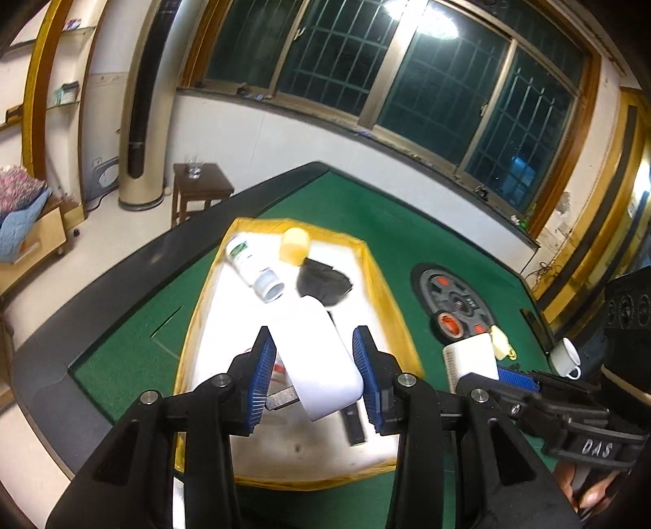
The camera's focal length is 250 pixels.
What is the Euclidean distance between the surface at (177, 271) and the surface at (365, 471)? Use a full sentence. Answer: Taking depth into account, the surface at (177, 271) and the surface at (365, 471) are 0.263 meters apart.
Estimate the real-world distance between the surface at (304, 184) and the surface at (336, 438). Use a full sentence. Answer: The surface at (304, 184) and the surface at (336, 438) are 0.513 meters apart.
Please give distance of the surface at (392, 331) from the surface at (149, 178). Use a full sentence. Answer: The vector from the surface at (392, 331) to the surface at (149, 178) has a length of 1.776 meters.
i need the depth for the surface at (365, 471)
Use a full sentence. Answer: The surface at (365, 471) appears at a camera distance of 0.146 meters.
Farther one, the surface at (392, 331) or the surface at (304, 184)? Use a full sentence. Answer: Given the surface at (392, 331) and the surface at (304, 184), the farther one from the lens is the surface at (304, 184).
